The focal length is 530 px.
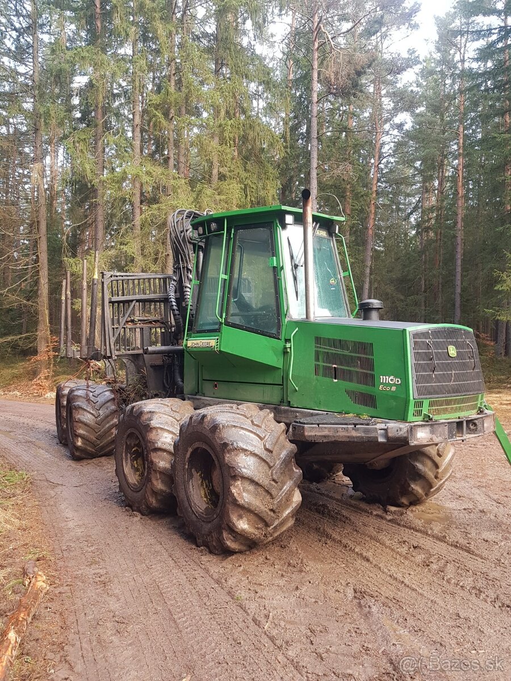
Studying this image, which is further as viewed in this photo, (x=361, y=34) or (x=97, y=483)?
(x=361, y=34)

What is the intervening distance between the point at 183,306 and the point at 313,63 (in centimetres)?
1299

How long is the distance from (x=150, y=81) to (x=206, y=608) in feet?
62.3

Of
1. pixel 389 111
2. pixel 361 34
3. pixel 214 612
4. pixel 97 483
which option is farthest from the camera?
pixel 389 111

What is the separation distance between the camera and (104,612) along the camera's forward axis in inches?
147

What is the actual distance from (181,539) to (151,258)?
42.5 feet

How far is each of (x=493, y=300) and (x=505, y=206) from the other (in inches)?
138

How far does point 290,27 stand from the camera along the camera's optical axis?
63.4 feet

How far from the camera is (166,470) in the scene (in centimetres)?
557

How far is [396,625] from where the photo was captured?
11.6 ft

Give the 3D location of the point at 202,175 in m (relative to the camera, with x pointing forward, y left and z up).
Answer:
(18.92, 1.88, 5.86)

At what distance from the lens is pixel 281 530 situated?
4.50 metres

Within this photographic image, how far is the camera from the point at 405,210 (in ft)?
123

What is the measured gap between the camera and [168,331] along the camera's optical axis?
843 centimetres

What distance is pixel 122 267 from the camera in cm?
1783

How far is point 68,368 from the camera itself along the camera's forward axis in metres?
23.3

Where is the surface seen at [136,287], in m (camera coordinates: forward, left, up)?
(8.67, 1.93, 0.86)

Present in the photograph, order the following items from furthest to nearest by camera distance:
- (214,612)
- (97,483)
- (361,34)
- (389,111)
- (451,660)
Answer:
(389,111) → (361,34) → (97,483) → (214,612) → (451,660)

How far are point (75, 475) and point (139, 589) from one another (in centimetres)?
413

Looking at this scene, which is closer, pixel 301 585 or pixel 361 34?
pixel 301 585

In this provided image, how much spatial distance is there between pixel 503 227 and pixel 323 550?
51.7 ft

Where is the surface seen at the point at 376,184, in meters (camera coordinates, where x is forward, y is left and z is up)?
(24.55, -5.56, 7.15)

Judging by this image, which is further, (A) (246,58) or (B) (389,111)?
(B) (389,111)
